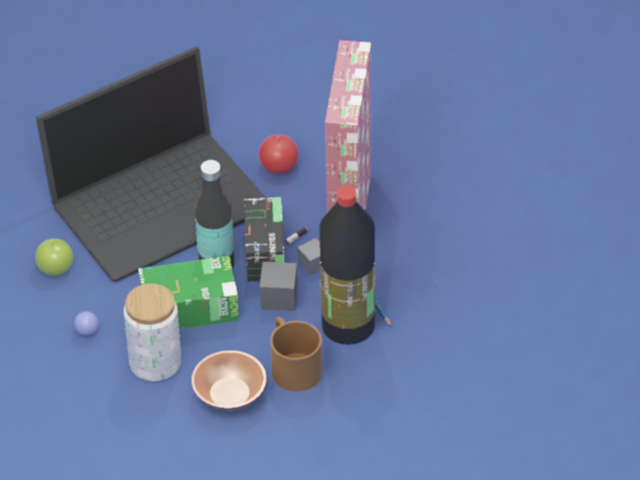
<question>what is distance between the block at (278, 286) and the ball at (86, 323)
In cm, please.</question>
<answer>The Euclidean distance from the block at (278, 286) to the ball at (86, 323) measures 32 cm.</answer>
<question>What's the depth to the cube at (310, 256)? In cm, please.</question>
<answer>The z-distance from the camera to the cube at (310, 256) is 444 cm.</answer>
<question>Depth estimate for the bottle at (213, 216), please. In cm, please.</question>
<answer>The z-distance from the camera to the bottle at (213, 216) is 436 cm.</answer>
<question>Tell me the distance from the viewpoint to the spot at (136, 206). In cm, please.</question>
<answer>From the viewpoint of this photo, the spot at (136, 206) is 456 cm away.</answer>
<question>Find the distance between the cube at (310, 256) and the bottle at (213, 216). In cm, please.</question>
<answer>The distance from the cube at (310, 256) to the bottle at (213, 216) is 19 cm.</answer>
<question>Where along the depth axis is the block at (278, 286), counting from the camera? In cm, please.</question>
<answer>Judging by eye, the block at (278, 286) is 437 cm from the camera.</answer>
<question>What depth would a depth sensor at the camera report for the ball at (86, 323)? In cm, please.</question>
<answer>In camera coordinates, the ball at (86, 323) has a depth of 435 cm.</answer>
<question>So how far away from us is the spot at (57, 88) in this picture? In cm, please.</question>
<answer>Along the camera's viewing axis, the spot at (57, 88) is 478 cm out.</answer>
